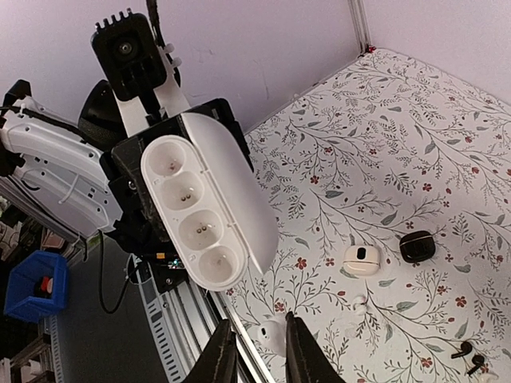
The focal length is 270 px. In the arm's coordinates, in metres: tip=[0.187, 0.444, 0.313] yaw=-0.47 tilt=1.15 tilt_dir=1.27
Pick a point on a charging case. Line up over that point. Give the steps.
Charging case: pixel (215, 211)
Where the gripper would land: (343, 355)
Offset right in the image ≈ -0.003 m
Offset up in the image ≈ 0.037 m
Image right, in the arm's axes = (cos(yaw), sin(yaw)) = (cos(-0.47), sin(-0.47)) = (0.892, -0.453)
Image up, in the arm's axes = (-sin(yaw), cos(yaw)) = (0.453, 0.892)
Move = offset right · image right + offset up · image up = -0.003 · (0.892, -0.453) + 0.037 · (0.453, 0.892) = (0.014, 0.034) m
Target = tip + move = (0.187, 0.444) + (0.014, 0.034) = (0.201, 0.478) m
Distance to move = √(0.014² + 0.034²) = 0.037 m
Lined up before moving (within 0.02 m)? 0.037 ≥ 0.02, so no
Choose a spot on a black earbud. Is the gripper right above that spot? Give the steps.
Black earbud: pixel (465, 347)
Where the gripper would land: (343, 355)
Offset right in the image ≈ 0.168 m
Offset up in the image ≈ -0.032 m, after correcting for the viewing angle (in raw pixels, the point is above the landing spot)
Image right, in the arm's axes = (cos(yaw), sin(yaw)) = (cos(-0.47), sin(-0.47)) = (0.892, -0.453)
Image up, in the arm's axes = (-sin(yaw), cos(yaw)) = (0.453, 0.892)
Move = offset right · image right + offset up · image up = 0.168 · (0.892, -0.453) + (-0.032) · (0.453, 0.892) = (0.135, -0.105) m
Target = tip + move = (0.187, 0.444) + (0.135, -0.105) = (0.322, 0.339) m
Distance to move = √(0.135² + (-0.105)²) = 0.171 m
Lined up (within 0.02 m)? 0.171 ≥ 0.02, so no
